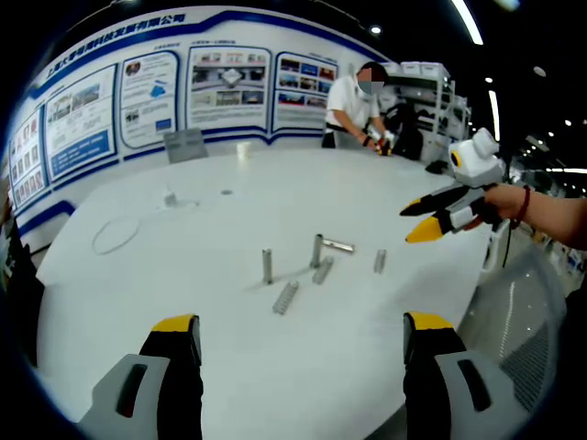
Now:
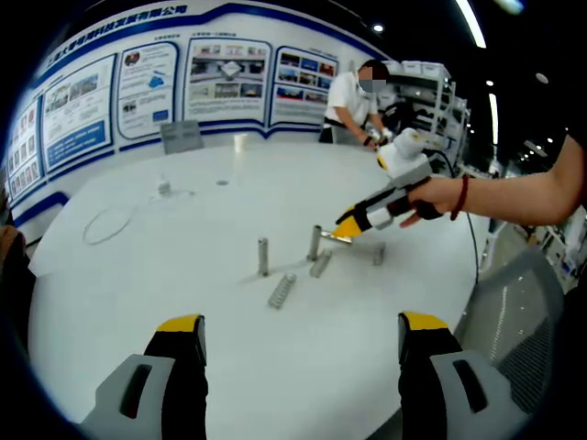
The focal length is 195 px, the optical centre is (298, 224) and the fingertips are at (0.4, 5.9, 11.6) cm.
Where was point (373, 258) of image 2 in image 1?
[374, 264]
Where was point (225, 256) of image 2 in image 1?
[230, 265]
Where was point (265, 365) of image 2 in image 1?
[269, 367]
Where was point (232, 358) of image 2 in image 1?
[235, 362]
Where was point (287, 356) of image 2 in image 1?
[290, 358]
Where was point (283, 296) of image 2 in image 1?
[286, 302]
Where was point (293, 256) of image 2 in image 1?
[297, 264]
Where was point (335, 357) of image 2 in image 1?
[337, 360]
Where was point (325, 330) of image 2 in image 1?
[327, 334]
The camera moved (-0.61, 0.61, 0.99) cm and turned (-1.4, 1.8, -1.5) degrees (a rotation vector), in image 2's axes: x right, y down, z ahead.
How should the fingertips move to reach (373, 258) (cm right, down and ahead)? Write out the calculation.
Match in image 1: (374, 264)
Lens distortion: small
With the camera's turn undone = (374, 264) rotated by (1.4, -1.8, 1.5) degrees = (366, 260)
Disparity in x = 366 − 373 = -7 px, too small to triangulate
Depth by eye ≈ 30.9 cm
Right of the camera ≈ 12.7 cm
Down from the camera ≈ 5.6 cm
Offset = (right, down, depth) − fingertips = (12.7, 5.6, 30.9) − (0.4, 5.9, 11.6) = (12.3, -0.3, 19.3) cm
Between the fingers? no
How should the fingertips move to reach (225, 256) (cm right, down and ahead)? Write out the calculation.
Match in image 1: (230, 265)
Lens distortion: small
With the camera's turn undone = (230, 265) rotated by (1.4, -1.8, 1.5) degrees = (222, 259)
Disparity in x = 222 − 225 = -3 px, too small to triangulate
Depth by eye ≈ 28.0 cm
Right of the camera ≈ -11.2 cm
Down from the camera ≈ 4.8 cm
Offset = (right, down, depth) − fingertips = (-11.2, 4.8, 28.0) − (0.4, 5.9, 11.6) = (-11.6, -1.1, 16.4) cm
Between the fingers? no
